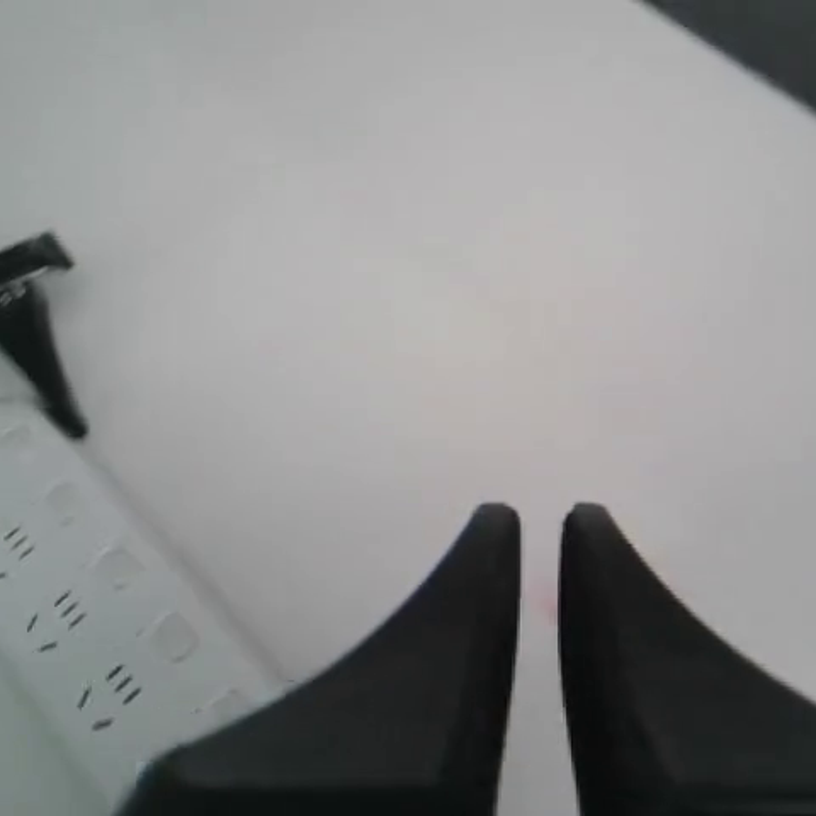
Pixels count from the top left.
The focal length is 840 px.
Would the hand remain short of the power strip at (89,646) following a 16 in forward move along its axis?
Nope

